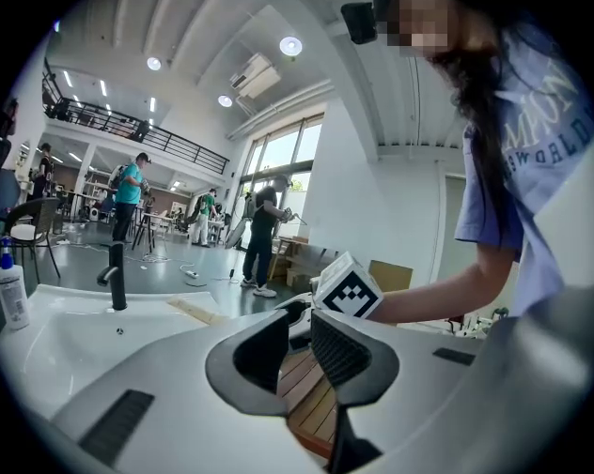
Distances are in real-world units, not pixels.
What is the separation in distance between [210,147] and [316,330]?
260.21 inches

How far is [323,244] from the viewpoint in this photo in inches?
77.95

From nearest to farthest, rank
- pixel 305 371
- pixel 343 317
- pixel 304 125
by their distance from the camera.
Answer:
pixel 343 317
pixel 305 371
pixel 304 125

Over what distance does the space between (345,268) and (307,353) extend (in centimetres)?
117.3

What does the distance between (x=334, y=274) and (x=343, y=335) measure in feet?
0.37

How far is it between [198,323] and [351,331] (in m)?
0.42

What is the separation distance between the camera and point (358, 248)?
211.0 cm

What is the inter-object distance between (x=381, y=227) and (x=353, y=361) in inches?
89.41

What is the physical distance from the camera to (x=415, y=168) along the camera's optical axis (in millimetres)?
1703

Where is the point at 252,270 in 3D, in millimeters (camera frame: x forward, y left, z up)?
(1819, 594, -449)

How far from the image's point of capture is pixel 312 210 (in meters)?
2.66

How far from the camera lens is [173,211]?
461.9 centimetres

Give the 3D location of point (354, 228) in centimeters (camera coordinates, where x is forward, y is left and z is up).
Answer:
(217.8, -92.3, 13.8)

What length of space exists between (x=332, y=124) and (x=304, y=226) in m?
2.40

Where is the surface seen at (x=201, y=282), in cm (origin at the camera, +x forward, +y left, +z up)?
(153.8, 118.8, -55.5)

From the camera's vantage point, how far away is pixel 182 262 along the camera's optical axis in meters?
1.97

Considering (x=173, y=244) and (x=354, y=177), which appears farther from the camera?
(x=173, y=244)

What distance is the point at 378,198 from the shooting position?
6.598ft

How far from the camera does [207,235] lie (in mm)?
3742

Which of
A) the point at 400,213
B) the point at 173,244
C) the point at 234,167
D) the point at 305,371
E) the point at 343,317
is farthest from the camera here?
the point at 234,167

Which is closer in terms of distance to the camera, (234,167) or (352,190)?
(352,190)

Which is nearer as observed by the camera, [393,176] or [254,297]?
[254,297]

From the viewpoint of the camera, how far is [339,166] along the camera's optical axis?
2441 millimetres
